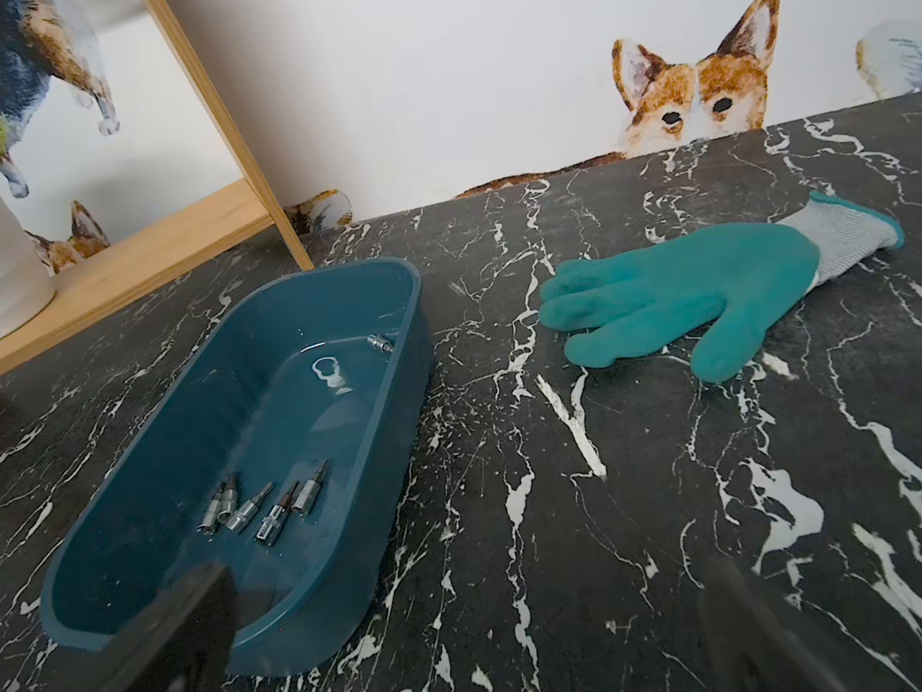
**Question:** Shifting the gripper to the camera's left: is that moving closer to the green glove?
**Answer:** No

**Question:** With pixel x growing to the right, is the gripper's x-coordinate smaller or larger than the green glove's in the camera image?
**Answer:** Smaller

